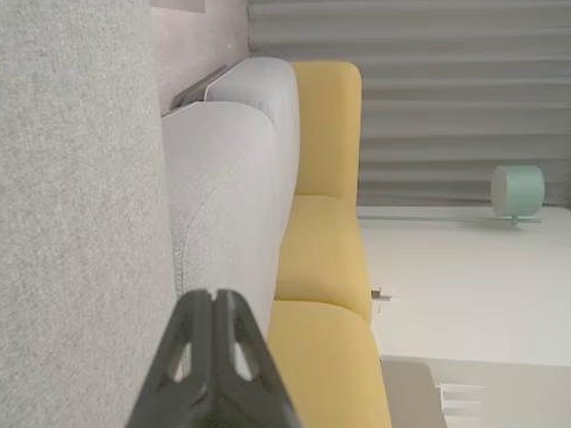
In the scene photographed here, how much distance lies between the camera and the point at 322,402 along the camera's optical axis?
128.5 cm

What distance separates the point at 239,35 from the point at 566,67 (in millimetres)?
1892

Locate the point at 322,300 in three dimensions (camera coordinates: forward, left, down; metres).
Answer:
(1.850, -0.117, 0.283)

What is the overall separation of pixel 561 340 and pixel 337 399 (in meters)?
1.245

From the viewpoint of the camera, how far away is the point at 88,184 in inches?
9.95

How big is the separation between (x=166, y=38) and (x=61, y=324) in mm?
1597

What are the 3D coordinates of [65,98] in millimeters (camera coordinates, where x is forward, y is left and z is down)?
(231, 93, -49)

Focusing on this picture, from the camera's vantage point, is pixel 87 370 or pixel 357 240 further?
pixel 357 240

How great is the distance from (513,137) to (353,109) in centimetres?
129.9

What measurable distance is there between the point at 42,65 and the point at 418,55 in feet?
11.632

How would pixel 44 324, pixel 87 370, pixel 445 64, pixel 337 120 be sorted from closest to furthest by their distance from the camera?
pixel 44 324 < pixel 87 370 < pixel 337 120 < pixel 445 64

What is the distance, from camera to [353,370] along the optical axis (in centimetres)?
142.1

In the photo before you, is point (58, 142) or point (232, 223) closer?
point (58, 142)

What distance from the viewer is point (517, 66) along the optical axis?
3516mm

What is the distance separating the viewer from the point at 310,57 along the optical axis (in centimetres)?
358.5

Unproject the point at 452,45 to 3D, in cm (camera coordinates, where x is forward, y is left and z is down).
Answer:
(350.8, -95.5, -97.1)

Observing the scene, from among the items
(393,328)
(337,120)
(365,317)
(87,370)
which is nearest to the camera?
(87,370)

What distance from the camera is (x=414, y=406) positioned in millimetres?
1755

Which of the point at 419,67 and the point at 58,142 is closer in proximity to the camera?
the point at 58,142

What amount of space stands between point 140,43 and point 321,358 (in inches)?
49.00

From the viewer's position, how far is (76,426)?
233 millimetres

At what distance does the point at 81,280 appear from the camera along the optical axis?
24.1 cm

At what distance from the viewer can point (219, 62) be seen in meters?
2.540
